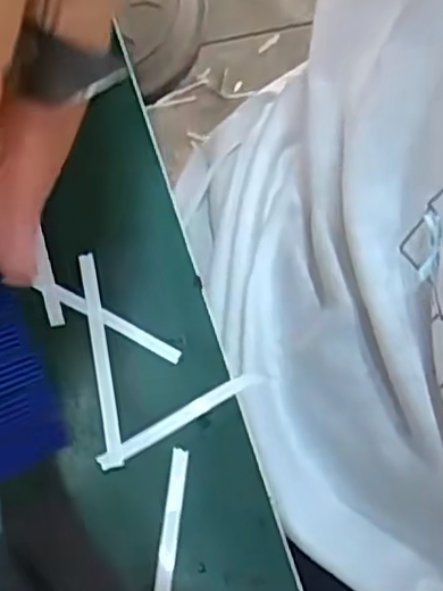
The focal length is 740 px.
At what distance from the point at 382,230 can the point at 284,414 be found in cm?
11.1

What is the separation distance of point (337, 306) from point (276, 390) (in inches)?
2.37

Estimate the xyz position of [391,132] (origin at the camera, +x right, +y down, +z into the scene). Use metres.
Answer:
(0.062, -0.058, 0.288)

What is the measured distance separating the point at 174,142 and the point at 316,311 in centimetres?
91.7

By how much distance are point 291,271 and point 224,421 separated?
12.5 centimetres

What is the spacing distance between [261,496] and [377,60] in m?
0.16

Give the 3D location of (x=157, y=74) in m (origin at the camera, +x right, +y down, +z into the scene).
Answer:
(-0.108, -0.358, 1.290)

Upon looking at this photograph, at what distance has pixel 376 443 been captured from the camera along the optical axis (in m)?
0.33

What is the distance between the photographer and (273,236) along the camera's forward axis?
373 millimetres

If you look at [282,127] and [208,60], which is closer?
[282,127]

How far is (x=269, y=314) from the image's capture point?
1.223 feet

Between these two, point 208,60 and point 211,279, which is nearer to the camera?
point 211,279

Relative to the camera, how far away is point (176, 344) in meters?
0.27

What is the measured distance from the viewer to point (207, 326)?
276mm

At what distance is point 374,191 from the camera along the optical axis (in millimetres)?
301

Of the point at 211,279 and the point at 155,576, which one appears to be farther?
the point at 211,279

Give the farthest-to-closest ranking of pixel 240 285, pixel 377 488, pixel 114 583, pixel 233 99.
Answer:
1. pixel 233 99
2. pixel 240 285
3. pixel 377 488
4. pixel 114 583

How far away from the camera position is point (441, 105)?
26.7cm

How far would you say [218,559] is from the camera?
24.4cm

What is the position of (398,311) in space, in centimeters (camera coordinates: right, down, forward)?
(7.3, 0.8, 31.3)

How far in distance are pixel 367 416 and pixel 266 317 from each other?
0.07 metres

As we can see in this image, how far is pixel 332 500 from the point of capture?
0.36 meters

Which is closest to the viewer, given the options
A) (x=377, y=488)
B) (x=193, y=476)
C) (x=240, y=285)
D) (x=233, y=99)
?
(x=193, y=476)
